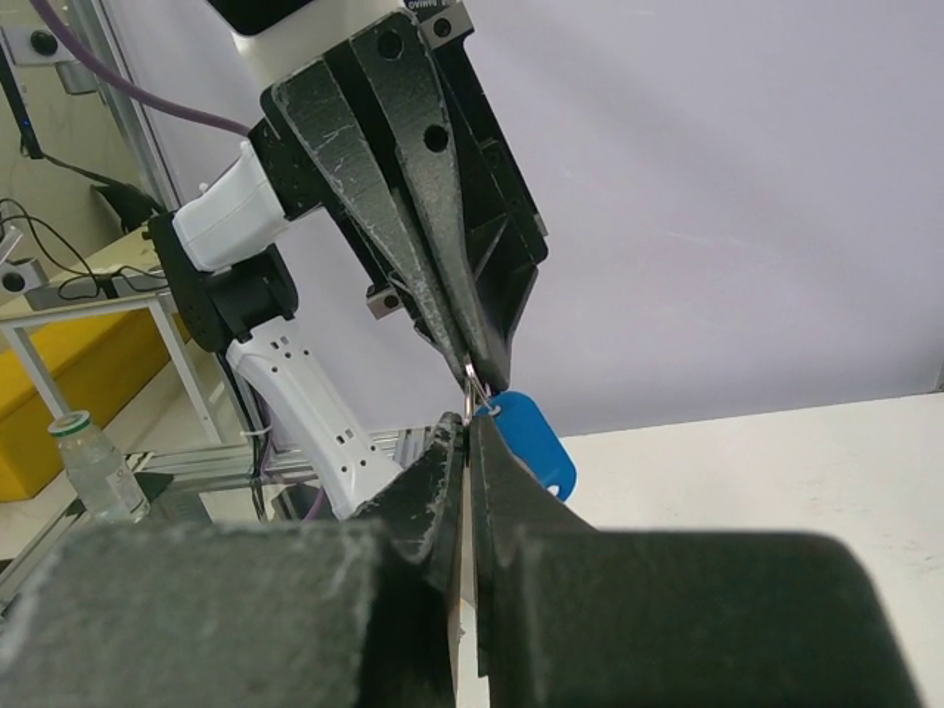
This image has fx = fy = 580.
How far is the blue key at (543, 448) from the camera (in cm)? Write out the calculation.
Real size ≈ 3.5 cm
Endpoints: (495, 396), (576, 484)
Size in the image = √((576 − 495)² + (484 − 396)²) = 120 px
Distance = focal length × real size ÷ size in the image = 580 × 3.5 ÷ 120 = 16.9 cm
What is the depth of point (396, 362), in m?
0.821
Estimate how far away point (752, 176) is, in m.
0.691
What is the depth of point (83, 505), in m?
0.792
